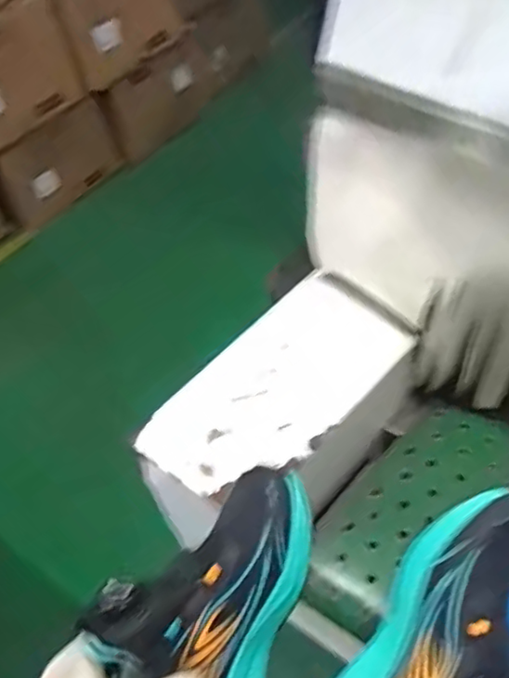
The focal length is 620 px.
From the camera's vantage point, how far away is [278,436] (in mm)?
580

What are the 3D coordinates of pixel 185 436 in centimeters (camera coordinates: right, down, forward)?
(-6.3, 9.6, 59.6)

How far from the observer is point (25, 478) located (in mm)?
2210

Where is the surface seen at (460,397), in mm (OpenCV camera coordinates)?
(234, 68, 694)

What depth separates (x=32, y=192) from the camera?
8.926 ft

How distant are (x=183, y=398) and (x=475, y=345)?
0.296 meters

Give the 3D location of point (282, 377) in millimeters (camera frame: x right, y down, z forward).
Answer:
(30, 43, 639)

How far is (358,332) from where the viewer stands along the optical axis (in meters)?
0.672

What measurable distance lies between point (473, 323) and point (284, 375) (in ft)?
0.631

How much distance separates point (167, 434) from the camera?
602 mm

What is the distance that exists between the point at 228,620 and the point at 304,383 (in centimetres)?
28.8

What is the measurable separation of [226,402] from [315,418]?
8.9cm

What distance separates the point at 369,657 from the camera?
0.372 m

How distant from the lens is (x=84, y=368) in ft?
8.079

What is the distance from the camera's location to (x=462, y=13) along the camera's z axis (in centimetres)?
52.8

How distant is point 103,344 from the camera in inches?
98.51

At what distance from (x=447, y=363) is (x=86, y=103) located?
7.765ft

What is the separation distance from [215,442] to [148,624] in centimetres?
23.7
